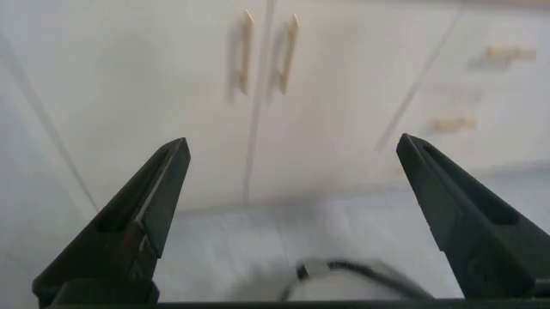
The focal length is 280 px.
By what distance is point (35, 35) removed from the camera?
14.98 inches

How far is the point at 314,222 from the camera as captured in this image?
0.985m

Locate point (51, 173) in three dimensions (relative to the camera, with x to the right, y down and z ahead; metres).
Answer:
(-0.439, 0.030, 0.548)

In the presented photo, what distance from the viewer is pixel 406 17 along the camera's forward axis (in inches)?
20.37

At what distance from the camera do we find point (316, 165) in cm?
79.3

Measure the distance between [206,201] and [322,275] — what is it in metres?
0.355

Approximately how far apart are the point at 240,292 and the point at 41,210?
519mm

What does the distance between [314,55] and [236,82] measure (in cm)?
15.2

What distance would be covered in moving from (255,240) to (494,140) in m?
0.907

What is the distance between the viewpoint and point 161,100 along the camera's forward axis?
1.656 feet

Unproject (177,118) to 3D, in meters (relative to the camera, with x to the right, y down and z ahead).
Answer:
(-0.189, -0.077, 0.545)

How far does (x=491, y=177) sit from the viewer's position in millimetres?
1318

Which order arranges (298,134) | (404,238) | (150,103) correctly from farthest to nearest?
(404,238) > (298,134) > (150,103)

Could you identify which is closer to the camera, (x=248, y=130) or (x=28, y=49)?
(x=28, y=49)

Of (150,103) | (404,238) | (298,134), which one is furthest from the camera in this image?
(404,238)

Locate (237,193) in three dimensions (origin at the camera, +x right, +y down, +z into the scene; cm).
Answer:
(-10.5, 9.7, 78.5)

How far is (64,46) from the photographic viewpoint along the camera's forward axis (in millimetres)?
399

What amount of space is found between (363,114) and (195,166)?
42.2 cm

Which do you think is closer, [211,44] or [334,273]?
[211,44]

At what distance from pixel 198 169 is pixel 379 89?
45.5cm

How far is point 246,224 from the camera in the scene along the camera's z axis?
934 mm

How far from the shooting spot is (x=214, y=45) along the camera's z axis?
457mm

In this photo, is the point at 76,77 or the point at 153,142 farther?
the point at 153,142
